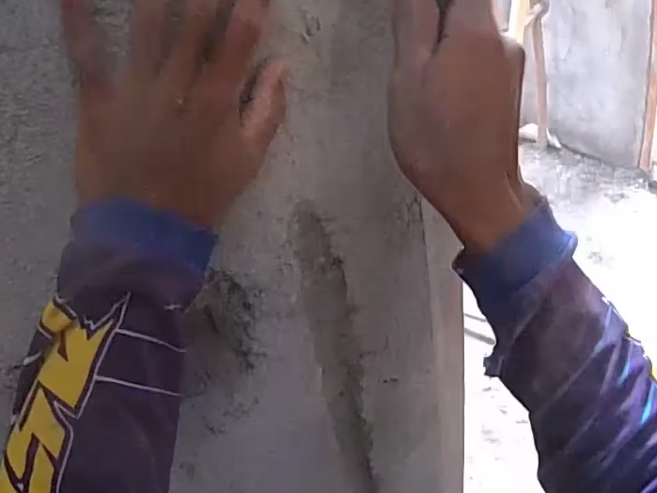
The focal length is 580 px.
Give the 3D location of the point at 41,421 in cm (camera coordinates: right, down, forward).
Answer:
(-14.6, 8.7, 25.8)

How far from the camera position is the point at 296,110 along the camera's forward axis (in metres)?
0.363

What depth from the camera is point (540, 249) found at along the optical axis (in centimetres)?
27.6

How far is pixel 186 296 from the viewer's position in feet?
1.016

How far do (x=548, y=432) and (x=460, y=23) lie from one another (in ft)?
0.733

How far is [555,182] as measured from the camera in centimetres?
261.6

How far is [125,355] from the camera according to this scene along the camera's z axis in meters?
0.282

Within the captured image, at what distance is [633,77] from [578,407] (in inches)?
95.86

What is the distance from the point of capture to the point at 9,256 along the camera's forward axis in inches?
11.96

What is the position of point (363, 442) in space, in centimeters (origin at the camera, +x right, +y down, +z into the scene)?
(3.7, 20.8, 59.0)

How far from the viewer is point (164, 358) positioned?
0.986 ft

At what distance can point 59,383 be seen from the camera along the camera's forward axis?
0.882 ft

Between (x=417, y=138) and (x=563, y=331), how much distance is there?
12.4 cm

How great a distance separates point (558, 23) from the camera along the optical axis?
240.3cm

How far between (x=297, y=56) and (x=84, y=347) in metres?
0.210

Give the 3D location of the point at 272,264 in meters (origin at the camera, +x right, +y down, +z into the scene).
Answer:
(-0.040, 0.013, 0.415)
